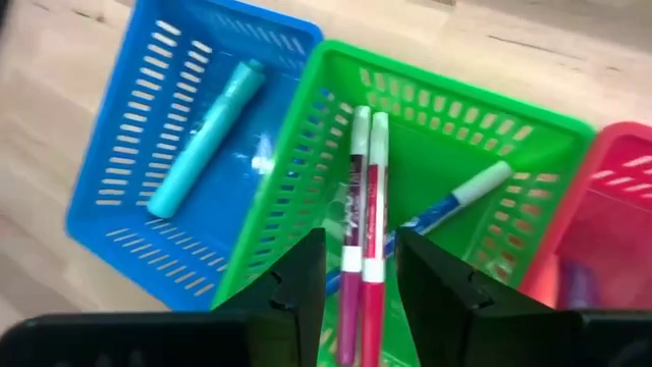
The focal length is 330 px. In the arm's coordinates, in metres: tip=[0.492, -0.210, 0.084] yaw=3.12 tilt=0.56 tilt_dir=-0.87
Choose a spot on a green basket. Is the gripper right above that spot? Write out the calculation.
Green basket: pixel (530, 199)
Spot straight below the gripper: (407, 225)
Error right in the picture ≈ 0.056 m
Error up in the picture ≈ 0.014 m
Picture right, in the arm's axes = (cos(yaw), sin(yaw)) = (cos(3.12), sin(3.12)) = (-1.000, 0.022)
Picture up, in the arm's axes = (-sin(yaw), cos(yaw)) = (-0.022, -1.000)
Move = error right × picture right + error up × picture up = 0.056 × (-1.000, 0.022) + 0.014 × (-0.022, -1.000) = (-0.056, -0.013) m
New position = tip + move = (0.492, -0.210) + (-0.056, -0.013) = (0.436, -0.223) m
Length of the move = √((-0.056)² + (-0.013)²) = 0.057 m
Lined up (within 0.02 m)? 0.057 ≥ 0.02, so no
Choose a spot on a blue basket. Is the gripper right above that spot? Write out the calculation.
Blue basket: pixel (121, 153)
Spot straight below the gripper: (407, 225)
Error right in the picture ≈ -0.161 m
Error up in the picture ≈ 0.043 m
Picture right, in the arm's axes = (cos(yaw), sin(yaw)) = (cos(3.12), sin(3.12)) = (-1.000, 0.022)
Picture up, in the arm's axes = (-sin(yaw), cos(yaw)) = (-0.022, -1.000)
Move = error right × picture right + error up × picture up = -0.161 × (-1.000, 0.022) + 0.043 × (-0.022, -1.000) = (0.160, -0.047) m
New position = tip + move = (0.492, -0.210) + (0.160, -0.047) = (0.652, -0.257) m
Length of the move = √(0.160² + (-0.047)²) = 0.167 m
Lined up (within 0.02 m)? 0.167 ≥ 0.02, so no
